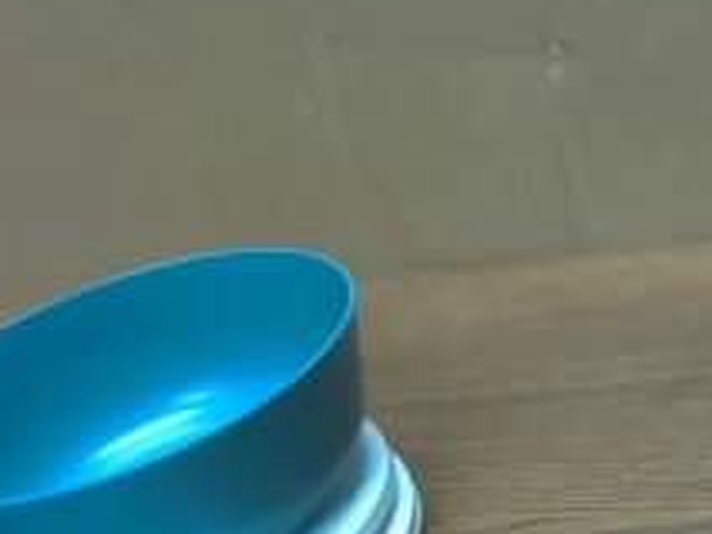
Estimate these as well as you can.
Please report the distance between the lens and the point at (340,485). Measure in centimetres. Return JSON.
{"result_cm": 40.0}
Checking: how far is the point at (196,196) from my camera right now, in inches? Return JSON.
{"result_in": 28.8}
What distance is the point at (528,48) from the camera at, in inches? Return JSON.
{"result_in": 23.8}
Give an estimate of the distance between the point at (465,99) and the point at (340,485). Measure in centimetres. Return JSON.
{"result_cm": 29.9}
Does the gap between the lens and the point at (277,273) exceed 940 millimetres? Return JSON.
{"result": false}
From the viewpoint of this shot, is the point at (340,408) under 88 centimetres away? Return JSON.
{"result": true}
